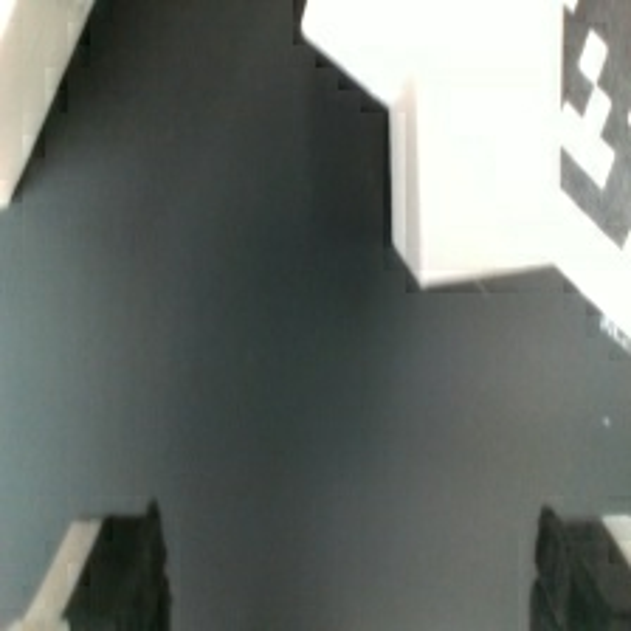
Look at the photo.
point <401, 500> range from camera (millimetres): 140
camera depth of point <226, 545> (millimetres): 139
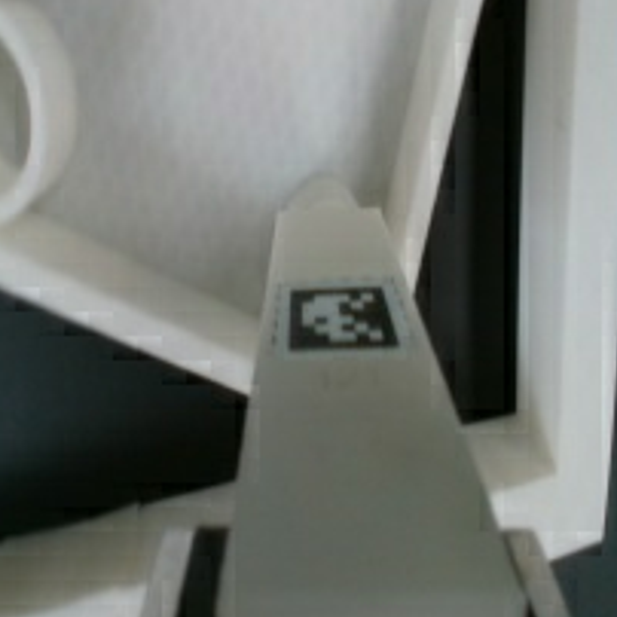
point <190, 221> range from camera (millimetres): 170
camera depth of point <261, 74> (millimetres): 164
